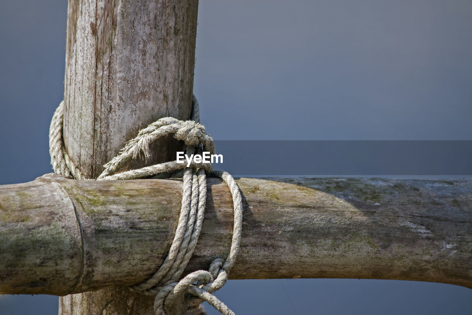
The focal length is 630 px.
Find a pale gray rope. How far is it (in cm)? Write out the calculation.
Position in the image: (187, 215)
Edges: (62, 103), (228, 313)
Size in the image = sqrt((228 - 62)**2 + (313 - 103)**2) = 268 px
Physical size ~ 21.0 cm
Distance = focal length * physical size / size in the image = 630 * 21.0 / 268 = 49.4 cm
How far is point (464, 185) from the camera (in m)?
0.557
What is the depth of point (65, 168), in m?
0.570
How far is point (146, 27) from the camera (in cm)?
51.8
